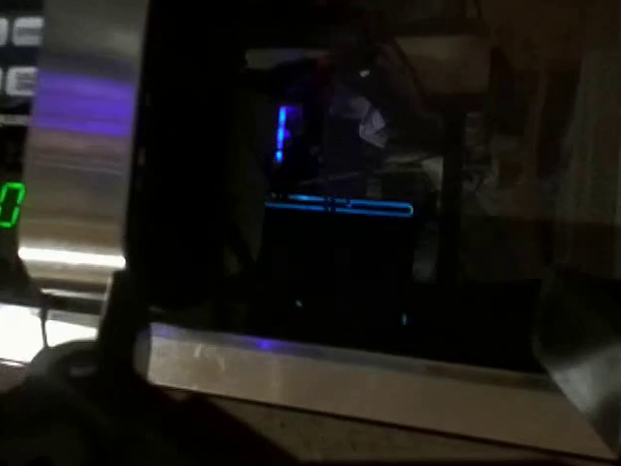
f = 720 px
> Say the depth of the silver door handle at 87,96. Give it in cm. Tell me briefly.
17.5 cm, roughly.
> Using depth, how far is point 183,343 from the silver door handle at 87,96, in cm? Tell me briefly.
7.4 cm
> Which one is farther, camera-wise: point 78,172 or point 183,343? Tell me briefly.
My answer is point 183,343.
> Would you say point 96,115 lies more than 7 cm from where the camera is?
yes
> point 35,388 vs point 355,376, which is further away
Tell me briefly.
The farther one is point 355,376.
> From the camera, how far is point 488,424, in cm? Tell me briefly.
Roughly 18.8 cm from the viewpoint.
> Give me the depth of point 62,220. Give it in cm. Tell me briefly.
17.4 cm, roughly.
